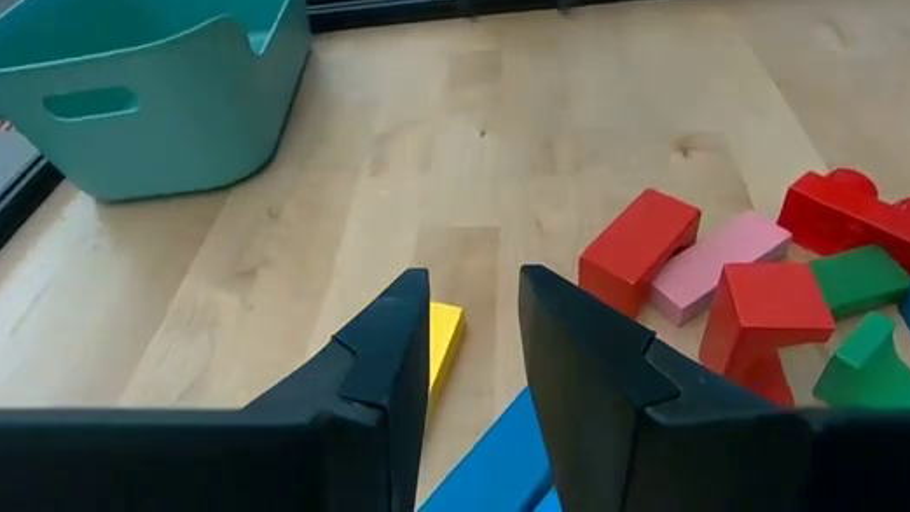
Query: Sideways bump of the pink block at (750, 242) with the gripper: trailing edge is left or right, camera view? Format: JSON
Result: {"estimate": "left"}
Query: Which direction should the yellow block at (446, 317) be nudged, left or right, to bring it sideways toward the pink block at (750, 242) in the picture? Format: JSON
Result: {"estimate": "right"}
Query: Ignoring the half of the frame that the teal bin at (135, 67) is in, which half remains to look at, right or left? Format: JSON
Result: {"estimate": "right"}
